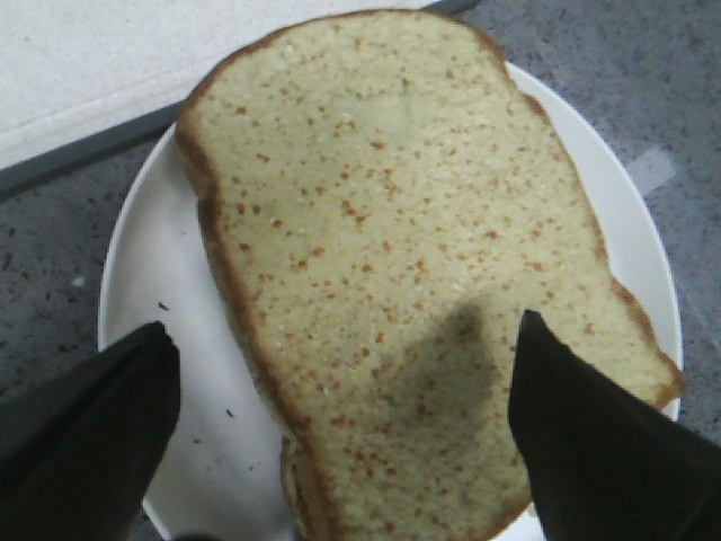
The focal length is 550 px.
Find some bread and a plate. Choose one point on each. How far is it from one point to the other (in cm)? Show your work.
Bread: pixel (394, 203), depth ≈ 13.6 cm
Plate: pixel (216, 481), depth ≈ 14.9 cm
Difference across the image ≈ 8.7 cm
Depth difference = 14.9 - 13.6 = 1.3 cm
Total distance = √(difference across the image² + depth difference²) = √(8.7² + 1.3²) = 8.8 cm
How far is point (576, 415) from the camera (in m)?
0.090
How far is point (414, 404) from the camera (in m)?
0.130
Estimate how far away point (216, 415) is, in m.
0.155
